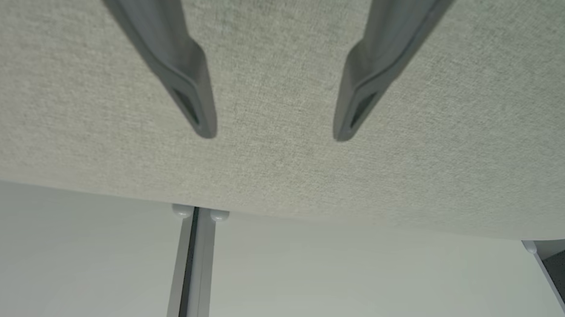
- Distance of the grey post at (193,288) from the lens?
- I'd estimate 500 millimeters.
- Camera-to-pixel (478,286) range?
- It's roughly 744 millimeters from the lens.
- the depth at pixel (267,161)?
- Roughly 222 millimeters from the viewpoint.
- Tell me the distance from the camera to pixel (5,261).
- Estimated at 409 millimeters.
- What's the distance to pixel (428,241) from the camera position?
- Close to 769 millimeters.
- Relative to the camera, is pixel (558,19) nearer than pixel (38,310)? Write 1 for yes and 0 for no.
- 1
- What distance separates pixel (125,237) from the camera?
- That's 497 millimeters.
